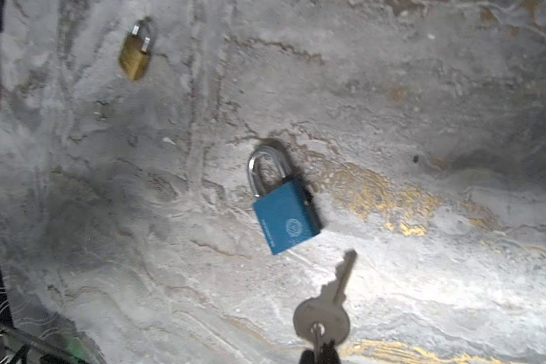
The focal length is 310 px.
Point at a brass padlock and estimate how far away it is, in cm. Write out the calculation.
Pixel: (136, 44)
Edge pixels: (128, 77), (146, 22)
Span in pixels = √((146 - 128)² + (77 - 22)²) = 58 px
Physical span ≈ 4.3 cm
Depth = focal length × physical span / span in pixels = 310 × 4.3 / 58 = 23.0 cm
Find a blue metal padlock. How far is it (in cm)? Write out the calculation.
Pixel: (284, 210)
Edge pixels: (257, 148), (298, 243)
Span in pixels = √((298 - 257)² + (243 - 148)²) = 103 px
Physical span ≈ 6.3 cm
Depth = focal length × physical span / span in pixels = 310 × 6.3 / 103 = 19.0 cm
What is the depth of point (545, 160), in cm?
12.9
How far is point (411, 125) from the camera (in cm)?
15.4
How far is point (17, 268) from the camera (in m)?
0.486
